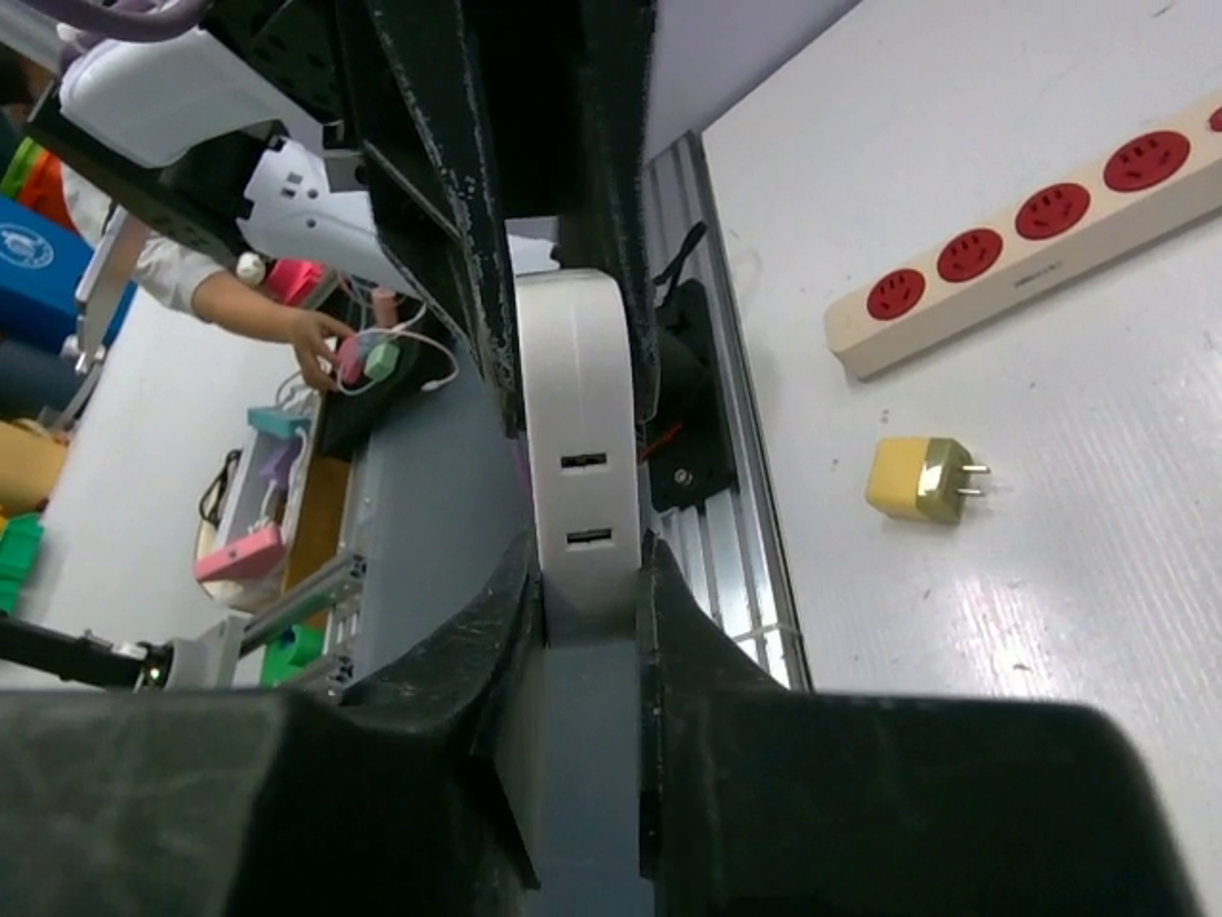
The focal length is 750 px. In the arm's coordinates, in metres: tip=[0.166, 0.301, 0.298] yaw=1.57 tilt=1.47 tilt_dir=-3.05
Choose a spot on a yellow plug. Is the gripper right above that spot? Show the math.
Yellow plug: at (919, 476)
Where the gripper would land: (1060, 753)
Gap right in the image ≈ -0.023 m
Gap up in the image ≈ 0.138 m
Image right, in the arm's axes = (cos(yaw), sin(yaw)) = (cos(1.57), sin(1.57)) = (0.001, 1.000)
Image up, in the arm's axes = (-sin(yaw), cos(yaw)) = (-1.000, 0.001)
Move = gap right × image right + gap up × image up = -0.023 × (0.001, 1.000) + 0.138 × (-1.000, 0.001) = (-0.138, -0.023) m
New position = tip + move = (0.166, 0.301) + (-0.138, -0.023) = (0.028, 0.278) m
Length of the move = √((-0.138)² + (-0.023)²) = 0.140 m
Lined up (within 0.02 m)? 0.140 ≥ 0.02, so no
